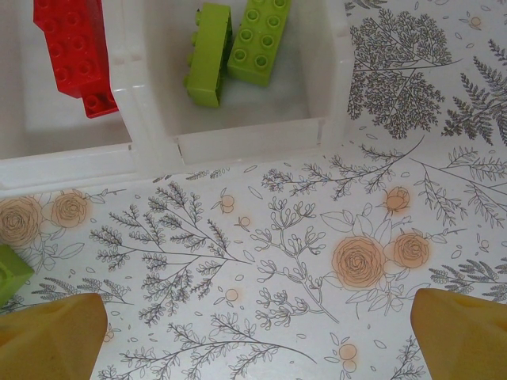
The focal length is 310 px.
To drag the red lego @ 71,24 toward the middle of the image, which side of it do you hold, right or left? -> right
Which side of the red lego @ 71,24 would I tap, right or left as seen in the image, to move it farther from the lime-green plastic brick @ 257,39? -> right
